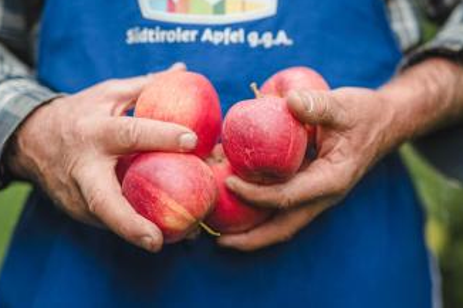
Q1. The spot at pixel (345,215): how much farther than the red apple seen at (171,192)? Give it in cm.
A1. around 15.9 cm

Q2. Can you measure the spot at pixel (229,61) to the red apple seen at (171,192)? Give it in cm.
A2. around 17.6 cm

Q3. How far does the camera sit from the spot at pixel (230,27)? Give it in cm.
A3. around 98.8 cm

Q4. In three-dimensional space, how far apart are the spot at pixel (345,215) and the spot at pixel (387,117)? Give it in cm.
A4. around 10.6 cm

